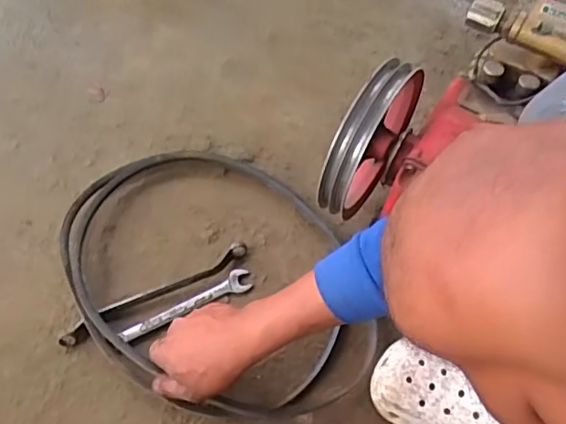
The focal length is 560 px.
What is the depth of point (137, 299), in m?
0.648
